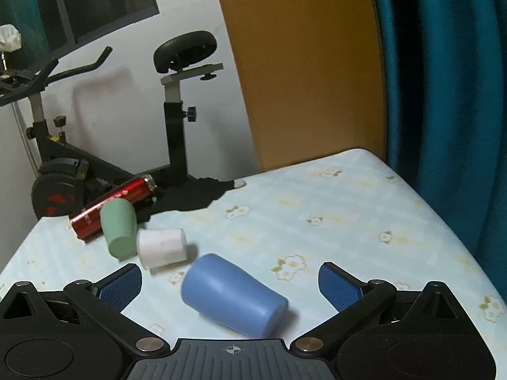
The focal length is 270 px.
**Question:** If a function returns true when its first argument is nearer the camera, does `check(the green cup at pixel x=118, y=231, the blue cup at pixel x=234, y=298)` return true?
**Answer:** no

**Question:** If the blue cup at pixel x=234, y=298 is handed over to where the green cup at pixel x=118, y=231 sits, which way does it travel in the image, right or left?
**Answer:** left

